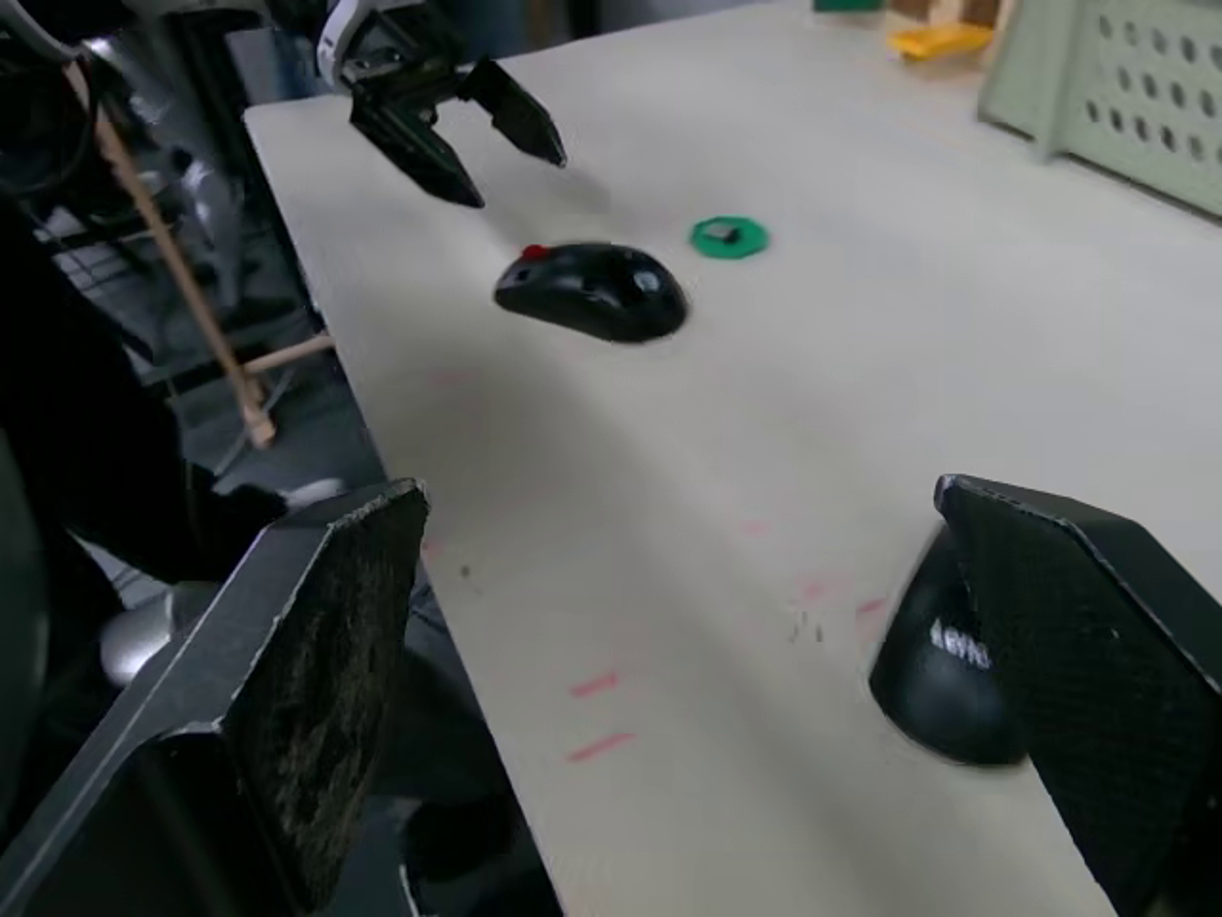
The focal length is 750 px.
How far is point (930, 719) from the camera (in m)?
0.223
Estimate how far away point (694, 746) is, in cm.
23.2
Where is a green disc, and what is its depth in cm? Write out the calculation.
Pixel: (722, 237)
Edge pixels: (692, 237), (768, 237)
Size in the image = 768 − 692 = 76 px
Physical size ≈ 4.6 cm
Depth = focal length × physical size / size in the image = 750 × 4.6 / 76 = 45.4 cm
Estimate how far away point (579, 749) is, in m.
0.234
